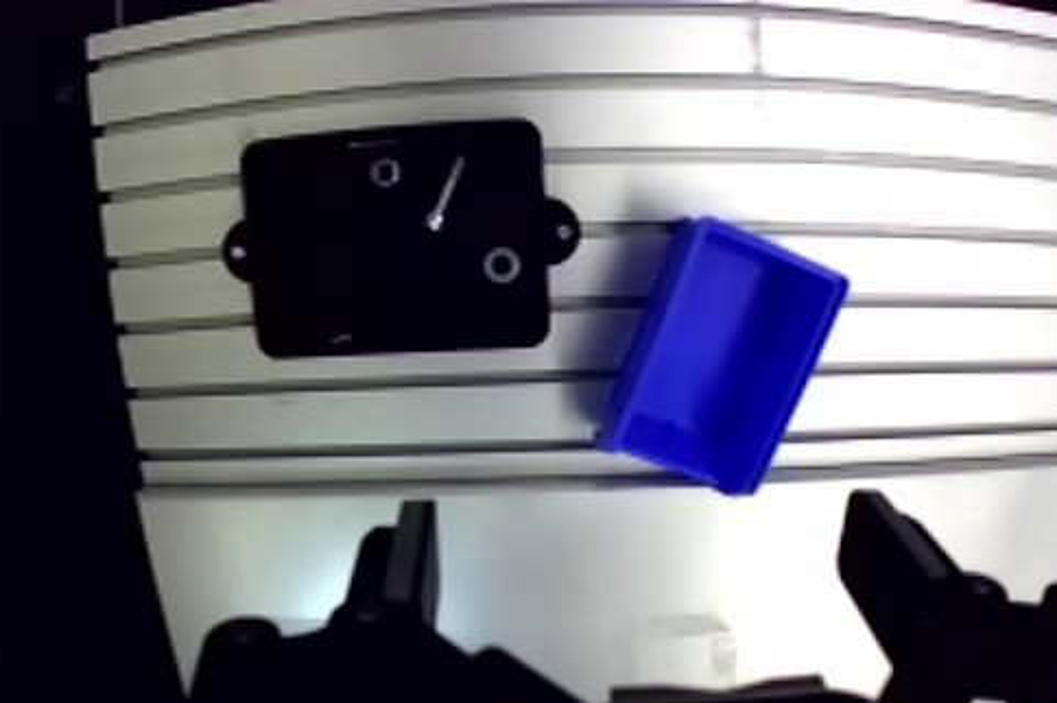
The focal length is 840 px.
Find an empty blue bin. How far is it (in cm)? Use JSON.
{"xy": [719, 350], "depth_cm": 56.3}
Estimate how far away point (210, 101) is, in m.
0.527
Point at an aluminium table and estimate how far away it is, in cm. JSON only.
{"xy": [994, 217], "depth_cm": 51.9}
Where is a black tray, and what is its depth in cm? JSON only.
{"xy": [317, 295], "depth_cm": 55.3}
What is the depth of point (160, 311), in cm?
57.5
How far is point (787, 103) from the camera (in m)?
0.508
